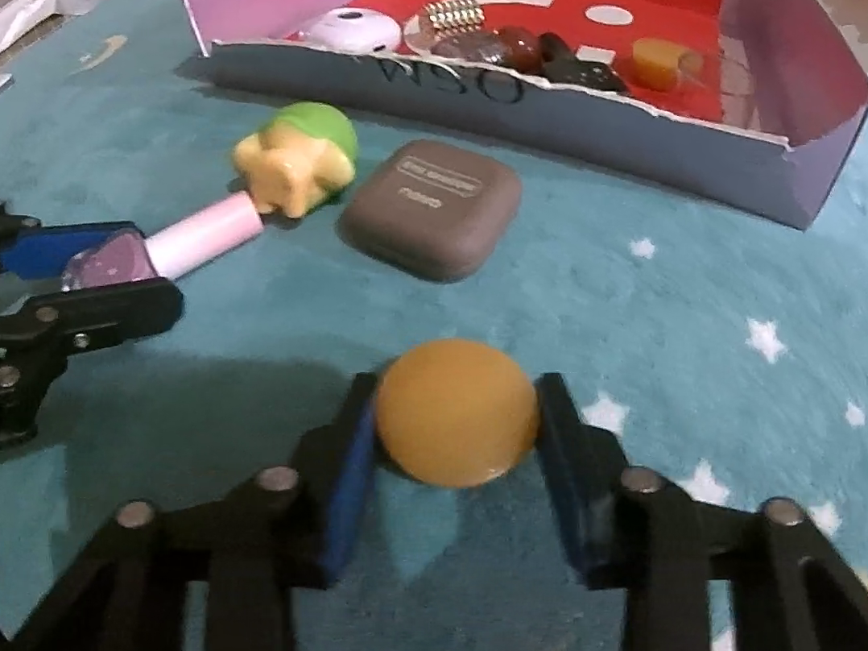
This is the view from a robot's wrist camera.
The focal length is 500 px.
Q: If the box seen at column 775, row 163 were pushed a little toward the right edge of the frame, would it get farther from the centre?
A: yes
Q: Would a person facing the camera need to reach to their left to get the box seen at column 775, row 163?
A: yes
